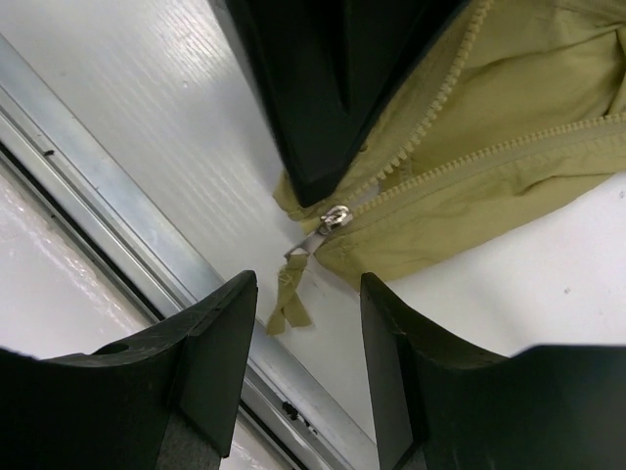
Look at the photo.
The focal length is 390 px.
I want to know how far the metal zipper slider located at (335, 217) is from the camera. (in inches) 6.0 in
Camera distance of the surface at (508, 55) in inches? 7.6 in
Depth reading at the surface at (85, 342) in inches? 7.3 in
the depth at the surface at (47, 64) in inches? 7.1 in
